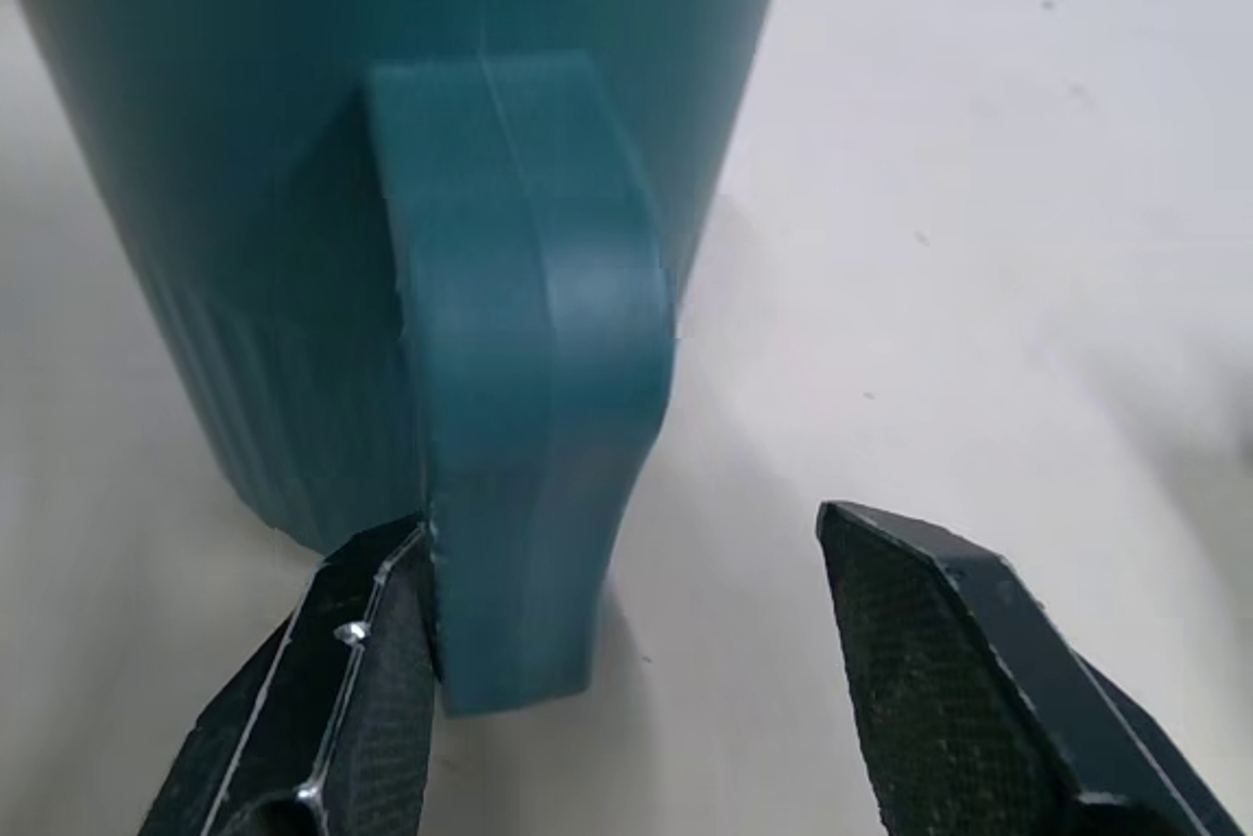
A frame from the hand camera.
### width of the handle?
1.9 cm.

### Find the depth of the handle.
6.1 cm.

